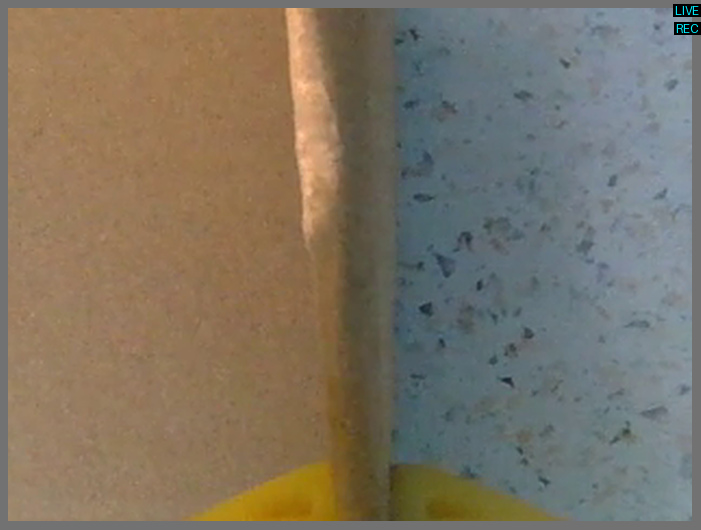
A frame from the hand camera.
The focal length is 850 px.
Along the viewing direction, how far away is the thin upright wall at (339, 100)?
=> It's about 2.7 in away.
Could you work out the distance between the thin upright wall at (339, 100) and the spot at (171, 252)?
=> Around 2.5 in.
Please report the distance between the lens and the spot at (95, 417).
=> The spot at (95, 417) sits about 5.0 in away.
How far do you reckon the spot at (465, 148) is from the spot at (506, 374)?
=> That's roughly 1.3 in.
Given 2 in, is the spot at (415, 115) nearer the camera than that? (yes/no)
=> No.
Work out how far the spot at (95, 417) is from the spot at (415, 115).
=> approx 2.5 in
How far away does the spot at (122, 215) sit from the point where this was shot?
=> Maybe 4.9 in.
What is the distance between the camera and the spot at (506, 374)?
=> 4.9 in from the camera.
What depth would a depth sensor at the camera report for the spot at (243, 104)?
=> Depth: 4.8 in.
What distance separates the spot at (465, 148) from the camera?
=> Roughly 4.9 in.
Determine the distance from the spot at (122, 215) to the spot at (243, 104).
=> 1.0 in
